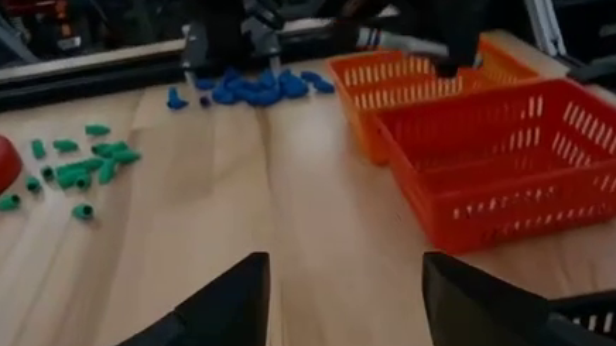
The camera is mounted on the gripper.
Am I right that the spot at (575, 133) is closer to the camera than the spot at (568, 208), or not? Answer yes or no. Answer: No
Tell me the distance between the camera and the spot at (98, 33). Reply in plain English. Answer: The depth is 238.9 cm.
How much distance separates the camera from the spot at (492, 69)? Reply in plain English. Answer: 41.9 cm, roughly.
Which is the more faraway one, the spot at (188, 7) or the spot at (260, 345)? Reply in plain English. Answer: The spot at (188, 7), it's more distant.
